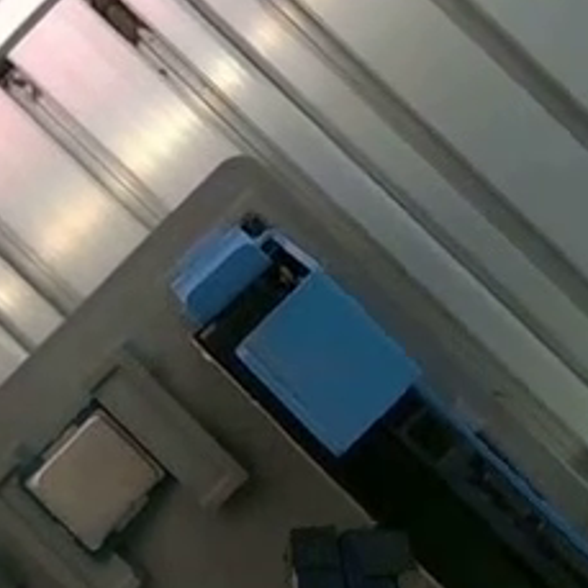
Prompt: Measured side to side, is the square silver processor chip @ (96, 478) larger than 8 centimetres?
Response: No.

